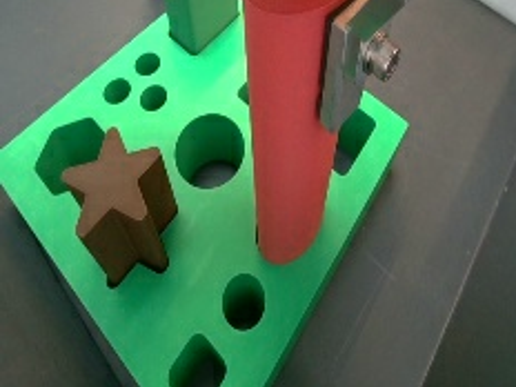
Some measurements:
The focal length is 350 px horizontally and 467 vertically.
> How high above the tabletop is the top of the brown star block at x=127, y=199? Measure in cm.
Its top is 10.0 cm up.
